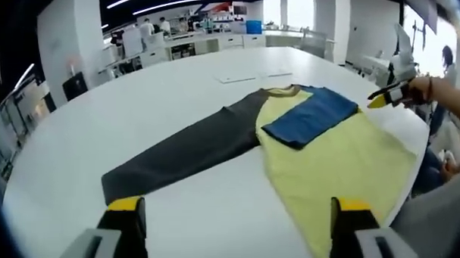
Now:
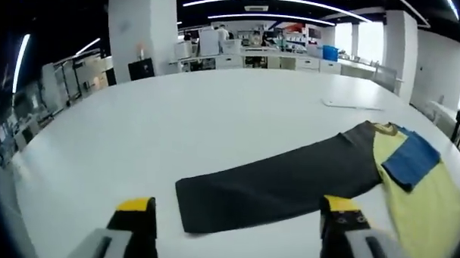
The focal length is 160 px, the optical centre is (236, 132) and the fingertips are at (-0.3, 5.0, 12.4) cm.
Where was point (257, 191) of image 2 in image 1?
[148, 169]
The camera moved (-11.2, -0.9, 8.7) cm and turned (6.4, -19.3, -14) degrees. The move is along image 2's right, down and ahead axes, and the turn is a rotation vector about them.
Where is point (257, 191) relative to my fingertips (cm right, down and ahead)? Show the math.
Match in image 1: (148, 169)
Lens distortion: too large to triangulate
Depth by eye ≈ 19.9 cm
Right of the camera ≈ 2.7 cm
Down from the camera ≈ 7.7 cm
Offset = (right, down, depth) − fingertips = (2.7, 7.7, 19.9) − (-0.3, 5.0, 12.4) = (3.0, 2.7, 7.5) cm
Would closing now pinch that exact spot? no
